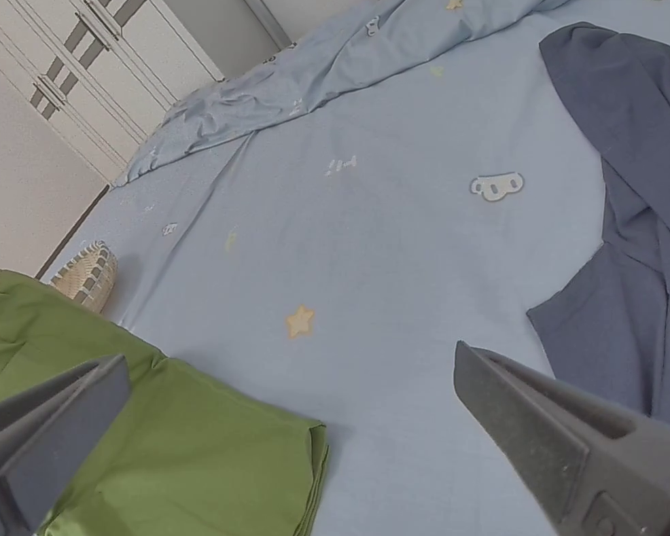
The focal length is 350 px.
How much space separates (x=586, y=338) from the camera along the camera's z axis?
8.48 inches

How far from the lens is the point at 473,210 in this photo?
33.1 cm

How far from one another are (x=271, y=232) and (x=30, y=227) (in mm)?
3618

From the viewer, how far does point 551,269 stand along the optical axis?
26.1 cm

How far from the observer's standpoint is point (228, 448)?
11.43 inches

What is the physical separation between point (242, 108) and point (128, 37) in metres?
0.966

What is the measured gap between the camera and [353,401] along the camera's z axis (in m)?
0.286

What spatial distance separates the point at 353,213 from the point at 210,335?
0.738ft

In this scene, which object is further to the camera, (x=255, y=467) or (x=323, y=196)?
(x=323, y=196)

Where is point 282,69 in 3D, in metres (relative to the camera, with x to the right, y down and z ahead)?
(-0.122, -0.483, 0.768)

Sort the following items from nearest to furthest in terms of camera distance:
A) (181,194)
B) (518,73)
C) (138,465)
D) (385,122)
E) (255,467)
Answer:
(255,467) < (138,465) < (518,73) < (385,122) < (181,194)

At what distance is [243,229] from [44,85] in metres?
2.126

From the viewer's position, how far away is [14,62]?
1363 millimetres

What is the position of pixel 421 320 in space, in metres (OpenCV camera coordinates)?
(0.072, 0.045, 0.298)

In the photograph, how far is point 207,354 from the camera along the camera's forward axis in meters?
0.398

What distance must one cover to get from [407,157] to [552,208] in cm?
19.3

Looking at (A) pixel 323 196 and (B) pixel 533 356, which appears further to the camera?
(A) pixel 323 196

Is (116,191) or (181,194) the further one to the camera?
(116,191)

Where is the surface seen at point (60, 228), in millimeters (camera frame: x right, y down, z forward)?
(-2779, -277, 2938)

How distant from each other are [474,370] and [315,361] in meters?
0.247

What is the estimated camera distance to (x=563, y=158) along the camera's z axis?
0.990 ft

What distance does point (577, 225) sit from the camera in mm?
266

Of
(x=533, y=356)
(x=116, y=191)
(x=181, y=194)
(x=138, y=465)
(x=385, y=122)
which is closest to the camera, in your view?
(x=533, y=356)
